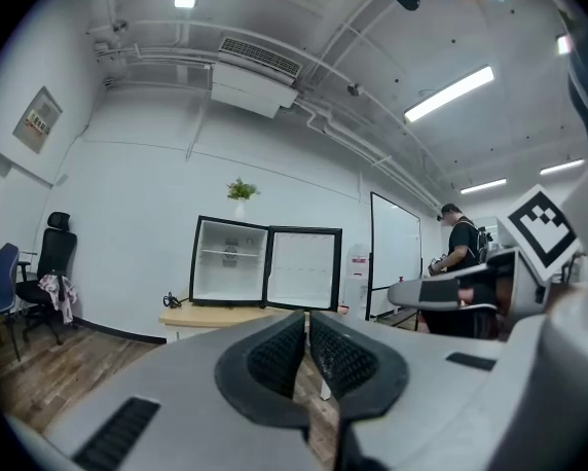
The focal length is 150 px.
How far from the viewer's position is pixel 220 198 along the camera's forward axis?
5.560 feet

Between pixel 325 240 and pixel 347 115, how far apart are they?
2.26m

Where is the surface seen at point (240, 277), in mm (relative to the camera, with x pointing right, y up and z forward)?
(-385, -295, 1065)

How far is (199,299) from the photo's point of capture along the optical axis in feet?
2.50

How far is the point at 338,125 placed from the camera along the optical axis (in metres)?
1.78

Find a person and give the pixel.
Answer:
(462, 255)

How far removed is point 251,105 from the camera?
1670 mm

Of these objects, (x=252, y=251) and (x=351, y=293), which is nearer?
(x=252, y=251)

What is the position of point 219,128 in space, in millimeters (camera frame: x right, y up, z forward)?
(-1028, 1438, 1757)

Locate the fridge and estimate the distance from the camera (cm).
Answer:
(229, 261), 104.9 cm

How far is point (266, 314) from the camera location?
31.82 inches

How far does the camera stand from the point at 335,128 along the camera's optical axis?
5.925ft

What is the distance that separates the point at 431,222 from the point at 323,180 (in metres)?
4.37

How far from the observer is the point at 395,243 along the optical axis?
1459 mm

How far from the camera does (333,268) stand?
80.1 centimetres

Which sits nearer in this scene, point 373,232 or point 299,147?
point 373,232

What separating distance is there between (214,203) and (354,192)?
220.4 centimetres

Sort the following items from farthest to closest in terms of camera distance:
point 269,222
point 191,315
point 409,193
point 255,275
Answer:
point 409,193
point 269,222
point 255,275
point 191,315

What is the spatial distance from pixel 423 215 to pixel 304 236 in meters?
4.79
